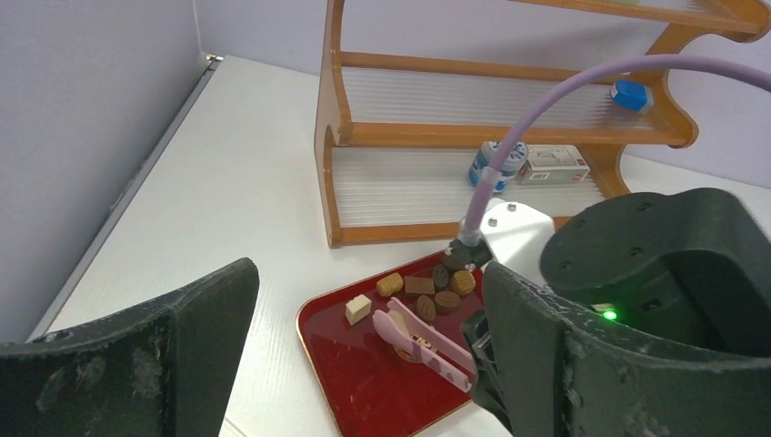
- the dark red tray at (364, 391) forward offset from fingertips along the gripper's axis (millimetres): 37
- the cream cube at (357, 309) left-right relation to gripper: left
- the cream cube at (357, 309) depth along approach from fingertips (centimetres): 11.6
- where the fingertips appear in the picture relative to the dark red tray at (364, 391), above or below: above
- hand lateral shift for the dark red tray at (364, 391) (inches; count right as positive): -0.6
